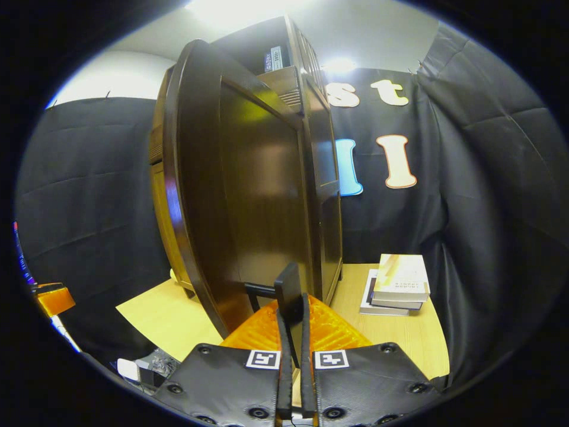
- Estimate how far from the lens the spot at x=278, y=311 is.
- 112 mm.
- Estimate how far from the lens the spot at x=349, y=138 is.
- 833 mm.
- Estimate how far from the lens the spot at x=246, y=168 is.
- 166 mm.
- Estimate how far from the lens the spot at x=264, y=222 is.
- 192 mm.
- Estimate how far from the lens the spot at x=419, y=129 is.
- 723 mm.
